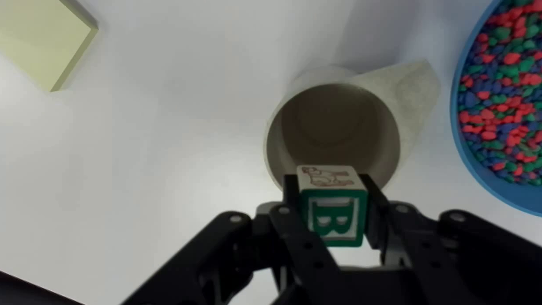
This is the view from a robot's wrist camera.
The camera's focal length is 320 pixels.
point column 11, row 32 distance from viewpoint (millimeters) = 280
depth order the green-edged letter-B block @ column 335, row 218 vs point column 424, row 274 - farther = green-edged letter-B block @ column 335, row 218
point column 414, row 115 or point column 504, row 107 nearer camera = point column 414, row 115
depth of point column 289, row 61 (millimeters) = 266
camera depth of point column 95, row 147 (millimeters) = 320
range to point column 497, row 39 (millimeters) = 193
